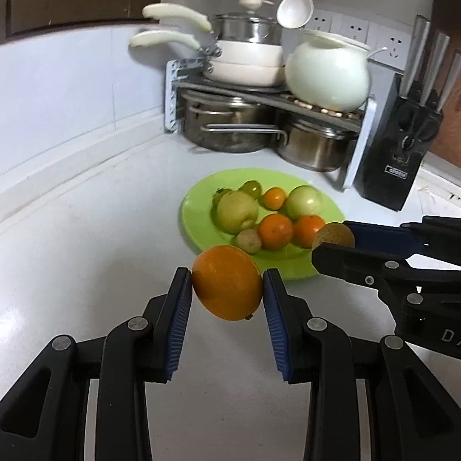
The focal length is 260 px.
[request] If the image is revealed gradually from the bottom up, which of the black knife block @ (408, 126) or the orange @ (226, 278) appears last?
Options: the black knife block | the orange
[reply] the black knife block
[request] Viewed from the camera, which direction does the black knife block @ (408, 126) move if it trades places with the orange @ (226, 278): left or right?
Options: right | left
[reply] left
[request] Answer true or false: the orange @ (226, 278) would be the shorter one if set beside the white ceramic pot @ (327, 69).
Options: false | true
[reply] true
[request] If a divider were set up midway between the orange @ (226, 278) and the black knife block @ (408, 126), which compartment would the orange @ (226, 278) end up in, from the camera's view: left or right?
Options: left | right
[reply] left
